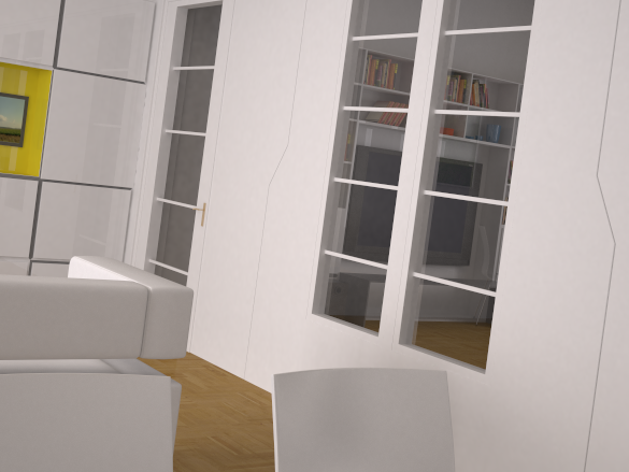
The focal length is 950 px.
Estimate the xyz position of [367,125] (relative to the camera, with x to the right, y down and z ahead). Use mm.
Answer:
(287, -603, 5160)

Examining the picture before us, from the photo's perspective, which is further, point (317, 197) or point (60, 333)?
point (317, 197)

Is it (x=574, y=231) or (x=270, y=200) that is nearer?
(x=574, y=231)

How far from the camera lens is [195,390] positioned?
5.49 metres

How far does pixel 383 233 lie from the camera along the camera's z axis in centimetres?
500

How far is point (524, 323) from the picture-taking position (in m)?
4.12

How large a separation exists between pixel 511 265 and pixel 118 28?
13.6 ft

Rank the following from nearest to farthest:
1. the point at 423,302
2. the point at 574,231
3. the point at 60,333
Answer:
1. the point at 60,333
2. the point at 574,231
3. the point at 423,302

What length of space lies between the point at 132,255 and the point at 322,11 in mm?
2720

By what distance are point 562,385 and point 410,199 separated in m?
1.27

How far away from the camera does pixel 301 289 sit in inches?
216

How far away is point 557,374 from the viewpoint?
3962mm

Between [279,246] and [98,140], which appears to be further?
[98,140]

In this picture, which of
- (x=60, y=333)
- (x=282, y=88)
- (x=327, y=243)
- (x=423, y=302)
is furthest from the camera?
(x=282, y=88)

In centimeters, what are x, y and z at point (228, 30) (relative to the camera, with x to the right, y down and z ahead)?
(-58, -139, 636)

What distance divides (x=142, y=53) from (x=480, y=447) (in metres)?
4.35

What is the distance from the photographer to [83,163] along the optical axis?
23.5 ft

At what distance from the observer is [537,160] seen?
4.11 metres

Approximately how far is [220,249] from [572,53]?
2968mm

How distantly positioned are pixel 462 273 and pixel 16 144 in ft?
13.3

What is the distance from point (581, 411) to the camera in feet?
12.6

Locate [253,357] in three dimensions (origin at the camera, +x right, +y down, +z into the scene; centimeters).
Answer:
(-37, 74, 586)
